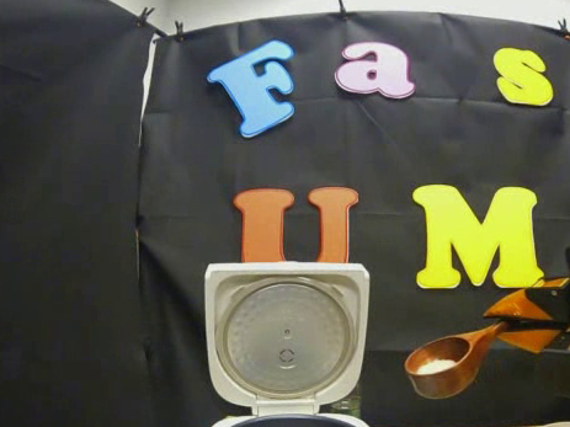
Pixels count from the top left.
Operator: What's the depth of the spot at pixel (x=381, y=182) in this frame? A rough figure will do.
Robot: About 0.99 meters
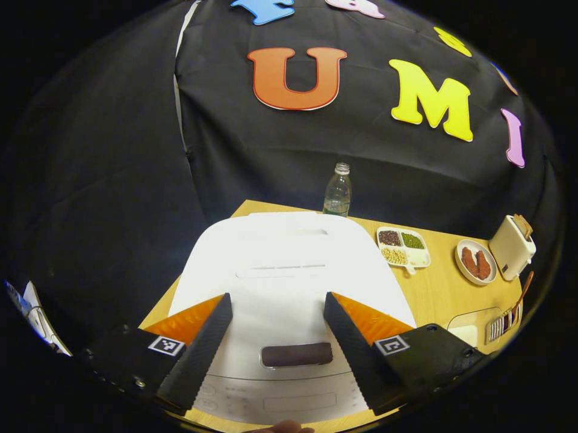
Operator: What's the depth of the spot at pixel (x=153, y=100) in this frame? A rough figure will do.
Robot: About 0.40 meters
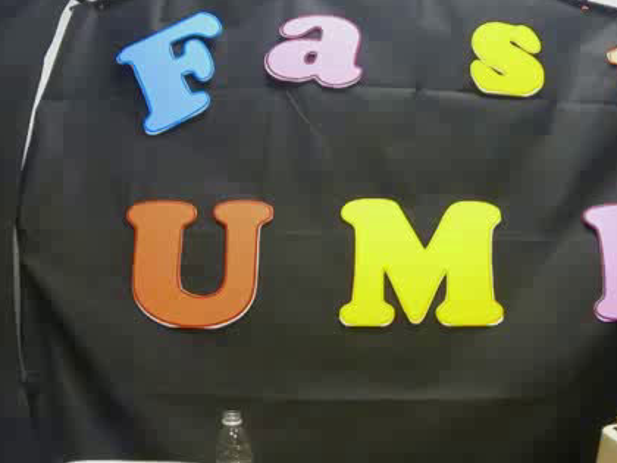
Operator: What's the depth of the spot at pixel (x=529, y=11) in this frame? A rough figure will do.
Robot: About 1.00 meters
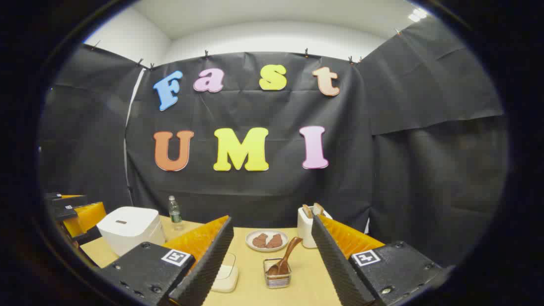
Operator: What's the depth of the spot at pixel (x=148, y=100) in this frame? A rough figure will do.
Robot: About 0.93 meters
